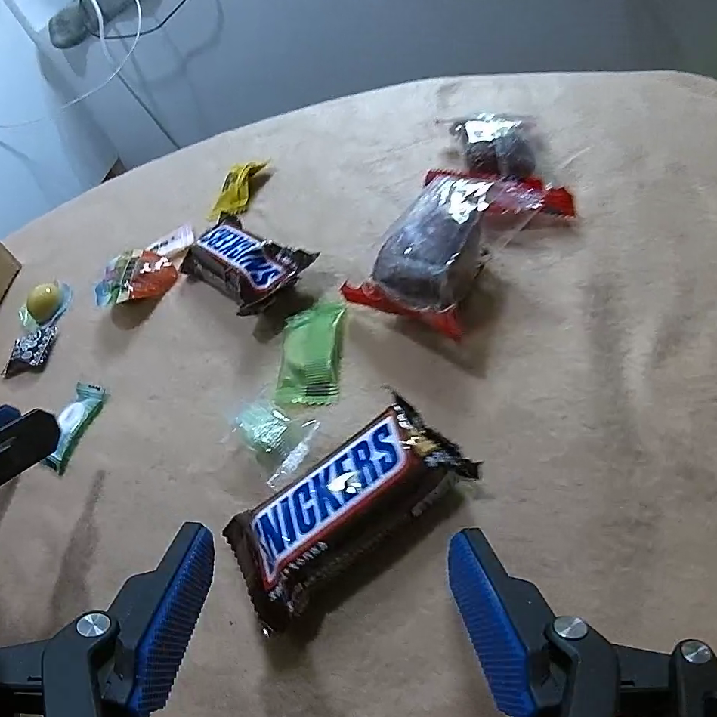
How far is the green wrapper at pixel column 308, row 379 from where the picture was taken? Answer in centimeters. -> 16.9 centimeters.
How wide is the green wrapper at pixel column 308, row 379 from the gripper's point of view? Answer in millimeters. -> 22 millimeters.
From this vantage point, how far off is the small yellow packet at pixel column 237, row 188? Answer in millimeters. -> 236 millimeters.
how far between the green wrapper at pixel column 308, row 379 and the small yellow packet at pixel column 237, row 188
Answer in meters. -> 0.140 meters.
